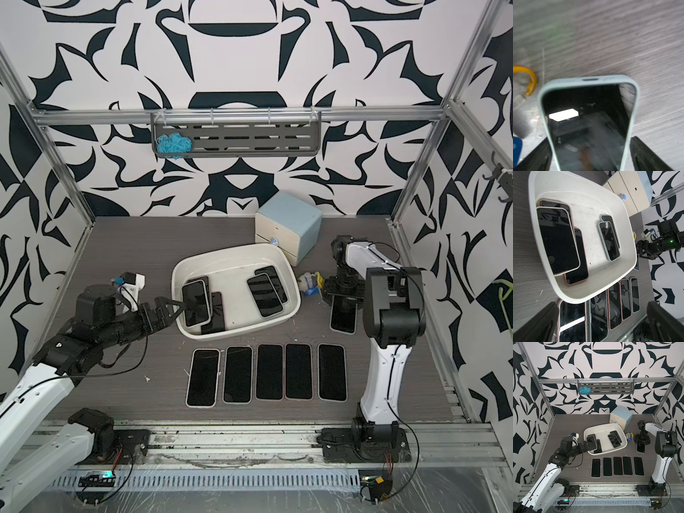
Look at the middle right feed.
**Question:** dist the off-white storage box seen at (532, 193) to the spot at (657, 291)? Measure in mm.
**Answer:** 869 millimetres

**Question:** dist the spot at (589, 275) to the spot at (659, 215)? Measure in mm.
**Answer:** 731 millimetres

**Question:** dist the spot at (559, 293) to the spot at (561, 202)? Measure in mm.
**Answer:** 220 millimetres

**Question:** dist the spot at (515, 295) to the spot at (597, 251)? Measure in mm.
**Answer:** 246 millimetres

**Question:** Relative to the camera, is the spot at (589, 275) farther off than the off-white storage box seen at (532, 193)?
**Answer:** yep

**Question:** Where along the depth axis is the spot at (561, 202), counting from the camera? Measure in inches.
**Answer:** 10.2 inches

